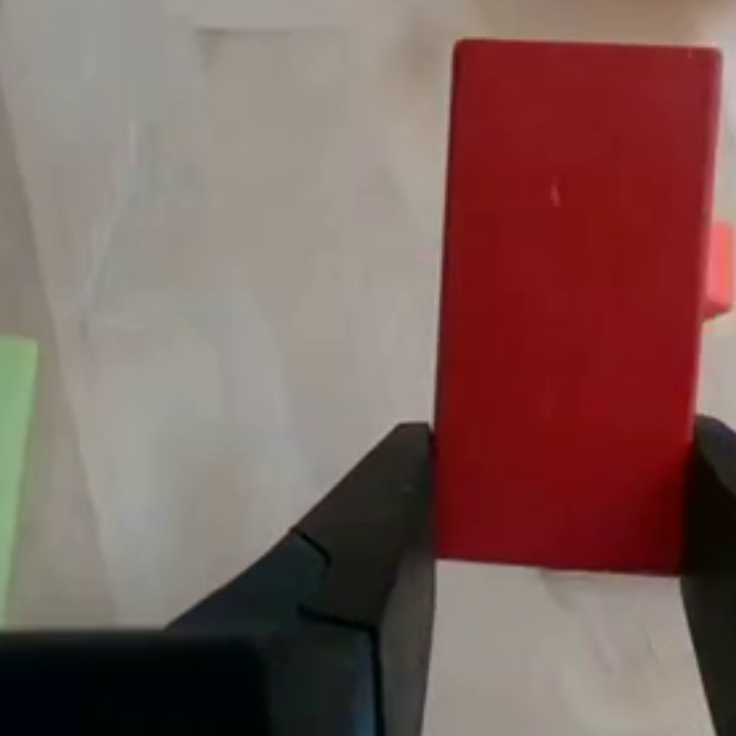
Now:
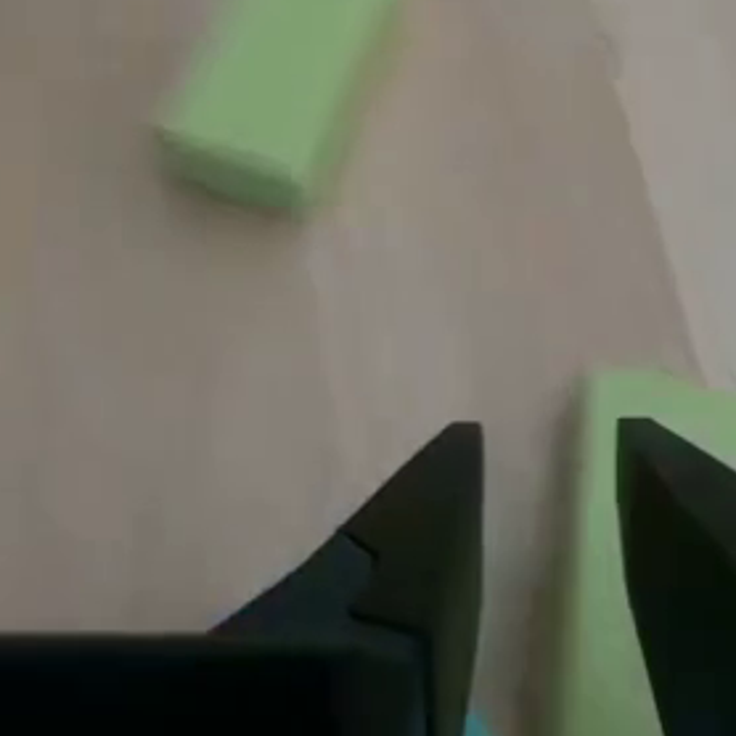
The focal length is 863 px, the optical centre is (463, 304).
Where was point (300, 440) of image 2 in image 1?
out of view
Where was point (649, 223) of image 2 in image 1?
[12, 194]
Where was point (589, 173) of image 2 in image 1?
out of view
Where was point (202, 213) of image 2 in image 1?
out of view
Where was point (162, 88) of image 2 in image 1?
out of view
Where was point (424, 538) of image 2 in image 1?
on the gripper
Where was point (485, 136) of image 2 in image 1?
out of view
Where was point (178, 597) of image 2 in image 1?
out of view
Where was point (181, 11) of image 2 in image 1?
out of view
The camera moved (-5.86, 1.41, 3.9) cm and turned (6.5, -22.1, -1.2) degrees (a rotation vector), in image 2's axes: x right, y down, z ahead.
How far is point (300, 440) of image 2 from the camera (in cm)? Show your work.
Same point in image 1: out of view, so can't triangulate
Estimated depth ≈ 14.9 cm
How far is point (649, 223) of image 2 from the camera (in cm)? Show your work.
Same point in image 1: (12, 194)
Lens distortion: small
Corrected for the turn = (12, 194) rotated by (-6.5, 22.1, 1.2) degrees = (383, 295)
Shift in x = 383 - 649 = -266 px
Pixels from centre = 383 - 463 = -80 px
Depth = (focal length · move right - pixels from centre · move ahead) / shift = (863 · (-5.86) - (-80) · 3.9) / (-266) = (-5057.18 - (-312)) / (-266) = -4745.18 / (-266) = 17.8 cm
